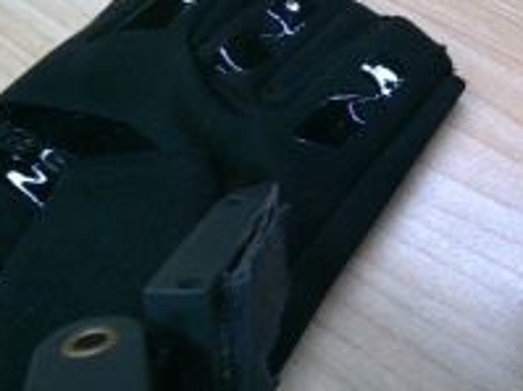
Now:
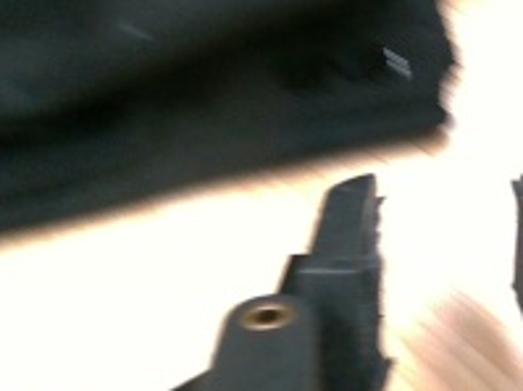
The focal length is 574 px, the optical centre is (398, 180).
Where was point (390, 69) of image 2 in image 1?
moved
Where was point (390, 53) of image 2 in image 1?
moved
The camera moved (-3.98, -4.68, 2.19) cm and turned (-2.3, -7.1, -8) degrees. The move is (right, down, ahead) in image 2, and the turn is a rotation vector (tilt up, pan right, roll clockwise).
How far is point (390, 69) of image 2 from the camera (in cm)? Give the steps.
Same point in image 1: it moved, so can't triangulate
Depth by eye ≈ 15.4 cm
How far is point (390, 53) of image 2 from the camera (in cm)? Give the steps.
Same point in image 1: it moved, so can't triangulate
Depth by eye ≈ 15.6 cm
